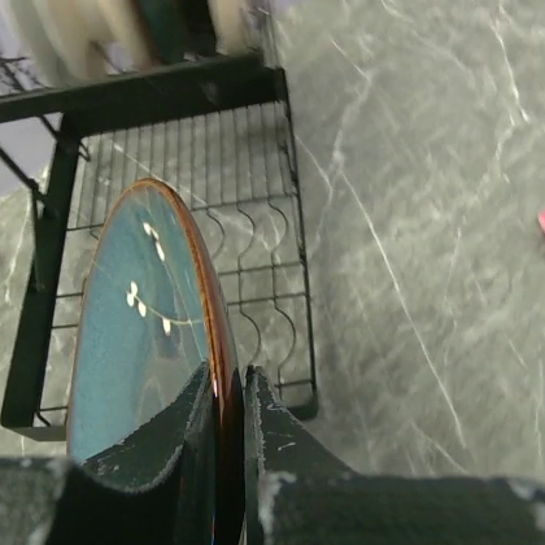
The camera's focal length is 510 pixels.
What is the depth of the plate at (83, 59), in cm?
34.4
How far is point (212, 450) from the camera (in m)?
0.084
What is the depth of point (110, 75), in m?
0.353
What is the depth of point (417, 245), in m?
0.532
